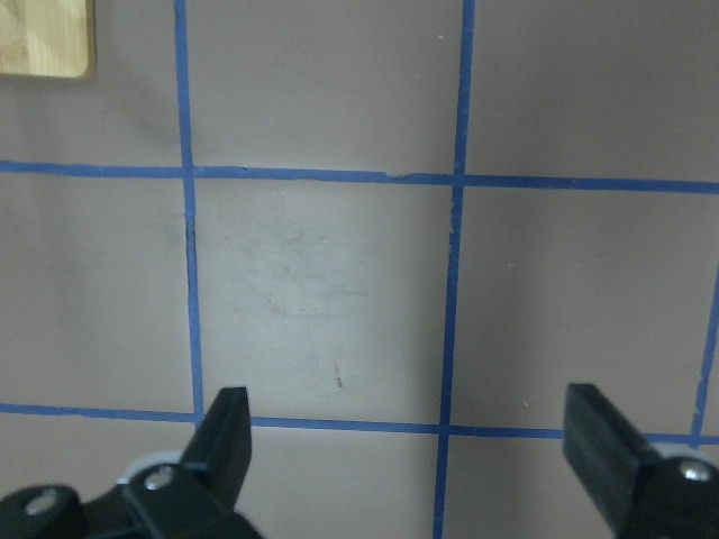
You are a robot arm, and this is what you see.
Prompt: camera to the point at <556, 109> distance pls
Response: 0.440 m

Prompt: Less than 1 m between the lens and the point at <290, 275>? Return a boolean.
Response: true

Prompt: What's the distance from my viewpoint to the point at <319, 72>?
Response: 0.440 m

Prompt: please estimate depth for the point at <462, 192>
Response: 0.457 m

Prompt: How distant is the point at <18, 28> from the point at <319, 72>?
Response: 0.251 m

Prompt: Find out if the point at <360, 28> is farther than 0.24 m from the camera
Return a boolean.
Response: true

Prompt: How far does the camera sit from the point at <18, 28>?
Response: 0.432 m

